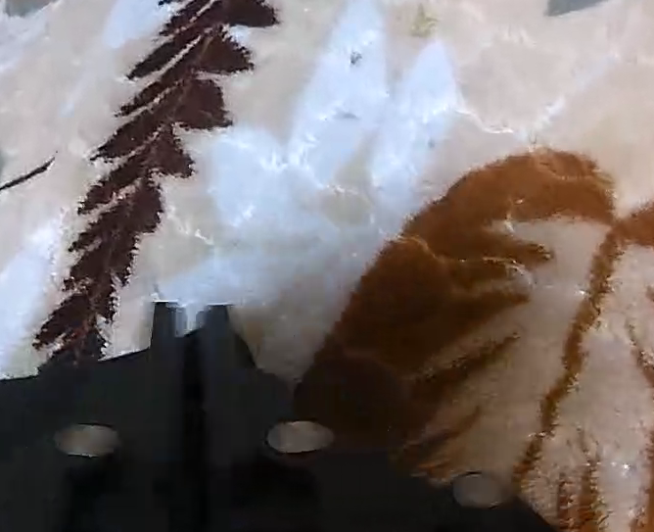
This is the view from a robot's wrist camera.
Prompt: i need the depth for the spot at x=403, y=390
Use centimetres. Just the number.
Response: 12.7

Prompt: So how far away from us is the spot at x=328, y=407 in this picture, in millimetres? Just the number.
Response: 132

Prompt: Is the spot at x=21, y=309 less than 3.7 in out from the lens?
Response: Nope.

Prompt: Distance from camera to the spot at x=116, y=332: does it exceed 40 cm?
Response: Nope.

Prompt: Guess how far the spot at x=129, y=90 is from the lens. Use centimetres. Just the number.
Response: 19.2

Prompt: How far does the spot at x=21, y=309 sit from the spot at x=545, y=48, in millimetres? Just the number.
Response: 168

